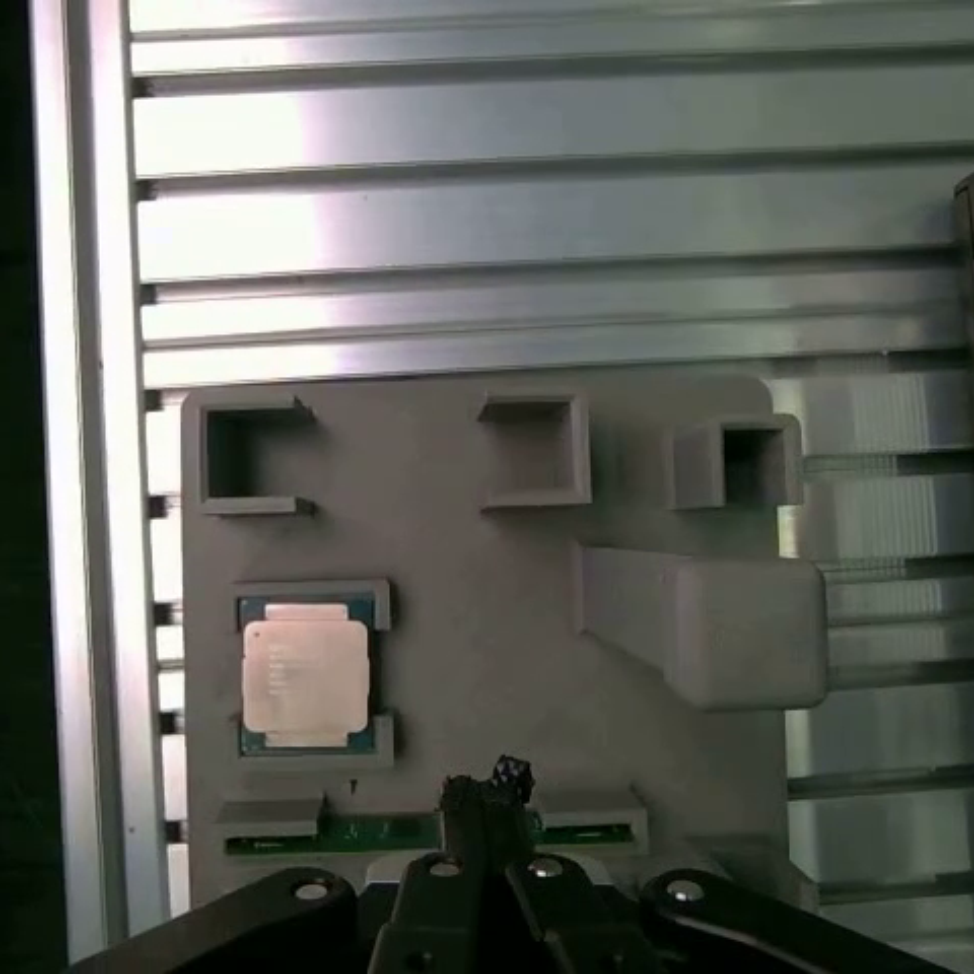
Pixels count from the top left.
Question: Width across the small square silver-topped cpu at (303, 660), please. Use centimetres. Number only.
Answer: 4.3

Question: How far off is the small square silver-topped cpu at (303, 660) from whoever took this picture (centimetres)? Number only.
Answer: 27.6

